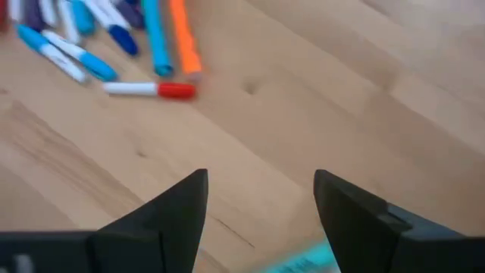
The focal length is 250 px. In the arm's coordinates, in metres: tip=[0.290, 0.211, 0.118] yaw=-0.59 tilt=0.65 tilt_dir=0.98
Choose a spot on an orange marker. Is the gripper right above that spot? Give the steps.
Orange marker: at (187, 52)
Where the gripper would land: (253, 192)
Offset right in the picture ≈ -0.066 m
Offset up in the picture ≈ 0.136 m
Picture right, in the arm's axes = (cos(yaw), sin(yaw)) = (cos(-0.59), sin(-0.59)) = (0.831, -0.556)
Picture up, in the arm's axes = (-sin(yaw), cos(yaw)) = (0.556, 0.831)
Move = offset right × picture right + offset up × picture up = -0.066 × (0.831, -0.556) + 0.136 × (0.556, 0.831) = (0.021, 0.150) m
Target = tip + move = (0.290, 0.211) + (0.021, 0.150) = (0.311, 0.361) m
Length of the move = √(0.021² + 0.150²) = 0.151 m
Lined up (within 0.02 m)? 0.151 ≥ 0.02, so no
